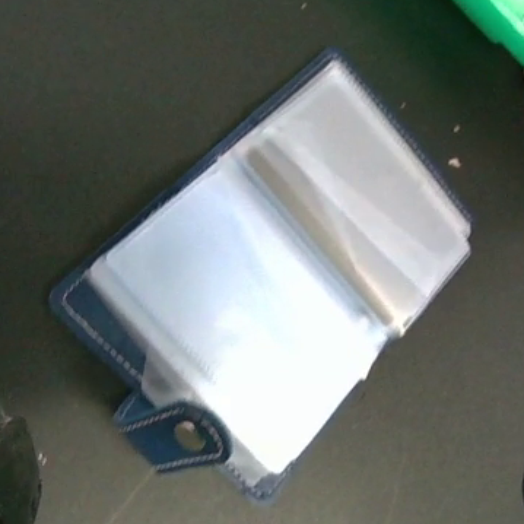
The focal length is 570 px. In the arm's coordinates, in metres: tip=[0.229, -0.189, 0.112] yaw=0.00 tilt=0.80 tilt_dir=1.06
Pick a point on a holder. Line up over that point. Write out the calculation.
Holder: at (263, 270)
Where the gripper would land: (163, 430)
Offset right in the picture ~ 0.039 m
Offset up in the picture ~ 0.055 m
Picture right, in the arm's axes = (cos(yaw), sin(yaw)) = (cos(0.00), sin(0.00)) = (1.000, 0.000)
Picture up, in the arm's axes = (-sin(yaw), cos(yaw)) = (0.000, 1.000)
Move = offset right * picture right + offset up * picture up = 0.039 * (1.000, 0.000) + 0.055 * (0.000, 1.000) = (0.039, 0.055) m
Target = tip + move = (0.229, -0.189) + (0.039, 0.055) = (0.268, -0.134) m
Distance to move = sqrt(0.039**2 + 0.055**2) = 0.067 m
Lined up before the move (within 0.02 m)? 0.067 >= 0.02, so no
